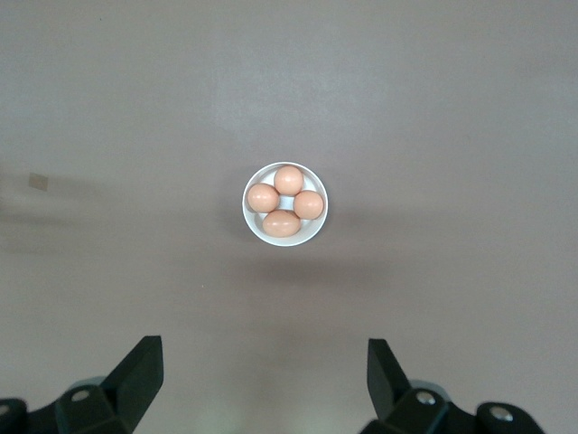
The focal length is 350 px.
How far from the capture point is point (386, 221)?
0.536 meters

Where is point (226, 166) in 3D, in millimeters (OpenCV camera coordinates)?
(-98, -78, 528)

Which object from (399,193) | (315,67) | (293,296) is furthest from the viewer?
(293,296)

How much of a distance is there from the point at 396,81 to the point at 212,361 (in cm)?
53.4

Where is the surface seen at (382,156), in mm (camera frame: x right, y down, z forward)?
(135, -91, 516)

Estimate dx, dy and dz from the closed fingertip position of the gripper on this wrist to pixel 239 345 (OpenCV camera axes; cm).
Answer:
(-7.6, 15.6, 42.6)

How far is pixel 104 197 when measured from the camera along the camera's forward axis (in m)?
0.545

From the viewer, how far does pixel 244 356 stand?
594 millimetres

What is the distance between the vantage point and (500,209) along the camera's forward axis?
0.526 meters

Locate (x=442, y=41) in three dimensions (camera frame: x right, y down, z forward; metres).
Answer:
(0.209, -0.246, 0.481)

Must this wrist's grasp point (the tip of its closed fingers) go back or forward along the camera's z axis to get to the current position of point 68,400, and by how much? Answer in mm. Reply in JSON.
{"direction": "back", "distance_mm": 61}

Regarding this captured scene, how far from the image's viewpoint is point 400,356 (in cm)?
58.3

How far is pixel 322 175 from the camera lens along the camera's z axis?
0.525 m

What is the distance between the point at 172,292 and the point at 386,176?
0.388 m

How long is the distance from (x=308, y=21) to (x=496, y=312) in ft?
1.742

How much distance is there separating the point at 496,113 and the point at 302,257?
354 millimetres

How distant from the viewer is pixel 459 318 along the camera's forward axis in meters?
0.565

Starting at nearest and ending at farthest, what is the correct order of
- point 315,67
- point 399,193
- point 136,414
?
point 136,414
point 315,67
point 399,193

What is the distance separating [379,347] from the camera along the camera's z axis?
5.32 inches

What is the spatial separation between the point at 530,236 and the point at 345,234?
0.934 ft

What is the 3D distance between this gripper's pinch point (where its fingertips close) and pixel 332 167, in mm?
390

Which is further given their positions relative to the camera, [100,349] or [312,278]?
[100,349]

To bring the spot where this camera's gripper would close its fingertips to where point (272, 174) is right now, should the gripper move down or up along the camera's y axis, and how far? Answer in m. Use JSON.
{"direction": "up", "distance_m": 0.123}

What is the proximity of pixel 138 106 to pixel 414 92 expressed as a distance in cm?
40.3

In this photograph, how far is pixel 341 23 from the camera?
1.580ft

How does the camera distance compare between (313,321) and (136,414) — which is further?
(313,321)

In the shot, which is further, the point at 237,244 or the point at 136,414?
the point at 237,244
